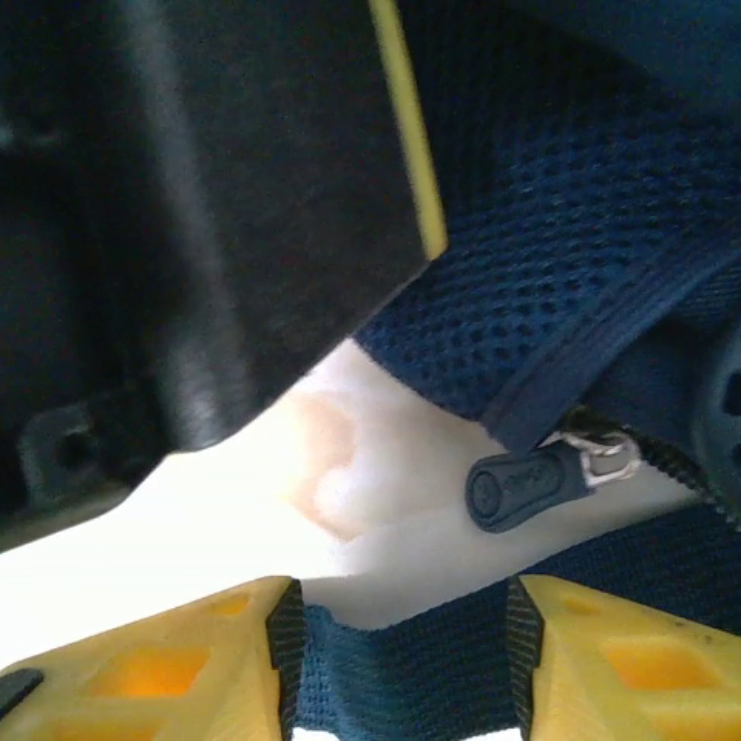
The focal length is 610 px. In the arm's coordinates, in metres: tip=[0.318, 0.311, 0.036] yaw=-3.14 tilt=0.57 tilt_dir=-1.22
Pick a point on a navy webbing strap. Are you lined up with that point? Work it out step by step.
Navy webbing strap: at (403, 672)
Going straight down, the gripper lands at: (433, 569)
Offset right in the image ≈ -0.006 m
Offset up in the image ≈ -0.019 m
Image right, in the arm's axes = (cos(yaw), sin(yaw)) = (cos(-3.14), sin(-3.14)) = (-1.000, -0.002)
Image up, in the arm's axes = (-sin(yaw), cos(yaw)) = (0.002, -1.000)
Move = offset right · image right + offset up · image up = -0.006 · (-1.000, -0.002) + (-0.019) · (0.002, -1.000) = (0.006, 0.019) m
Target = tip + move = (0.318, 0.311) + (0.006, 0.019) = (0.324, 0.330) m
Length of the move = √(0.006² + 0.019²) = 0.01992 m
Lined up (within 0.02 m)? 0.01992 < 0.02, so yes
